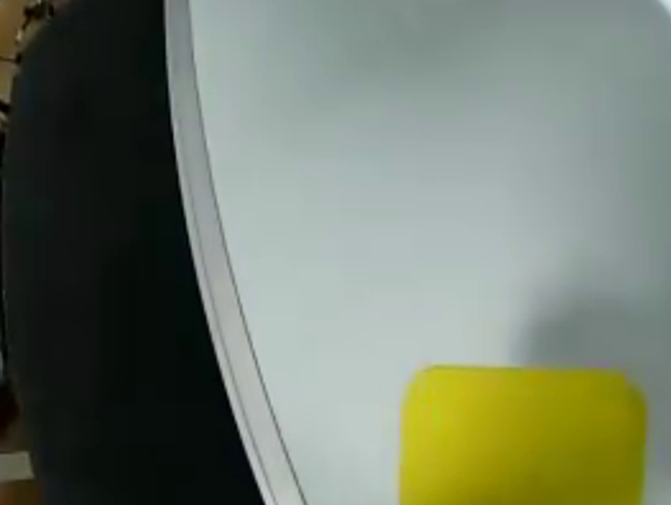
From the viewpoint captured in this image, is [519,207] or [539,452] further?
[519,207]

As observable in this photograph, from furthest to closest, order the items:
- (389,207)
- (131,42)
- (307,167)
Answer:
(131,42) > (307,167) > (389,207)

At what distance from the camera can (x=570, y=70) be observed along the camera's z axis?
20.8 centimetres

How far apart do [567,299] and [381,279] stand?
0.07 m

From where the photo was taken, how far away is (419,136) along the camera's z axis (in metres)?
0.22

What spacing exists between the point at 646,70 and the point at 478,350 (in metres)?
0.14

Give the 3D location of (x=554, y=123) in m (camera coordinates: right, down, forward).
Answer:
(0.085, -0.056, 0.203)

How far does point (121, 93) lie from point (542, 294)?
0.904ft

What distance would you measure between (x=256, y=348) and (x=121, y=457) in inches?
3.79

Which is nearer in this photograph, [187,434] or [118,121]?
[187,434]

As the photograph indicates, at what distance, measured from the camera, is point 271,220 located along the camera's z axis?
0.24 meters

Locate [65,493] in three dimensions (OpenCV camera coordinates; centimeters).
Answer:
(-16.1, 11.6, 25.2)

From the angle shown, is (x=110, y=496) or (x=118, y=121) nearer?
(x=110, y=496)

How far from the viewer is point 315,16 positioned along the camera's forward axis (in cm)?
26.7

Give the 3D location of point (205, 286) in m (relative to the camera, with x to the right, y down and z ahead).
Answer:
(-0.060, 0.013, 0.241)

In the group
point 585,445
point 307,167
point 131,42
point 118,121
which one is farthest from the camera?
point 131,42

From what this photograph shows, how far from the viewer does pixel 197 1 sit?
311 mm

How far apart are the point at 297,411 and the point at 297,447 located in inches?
0.56

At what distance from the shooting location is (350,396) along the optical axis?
201 mm

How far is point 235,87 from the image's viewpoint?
270mm

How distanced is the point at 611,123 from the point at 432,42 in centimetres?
9.0

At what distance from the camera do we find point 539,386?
0.09 metres

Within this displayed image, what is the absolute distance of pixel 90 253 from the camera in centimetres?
28.1
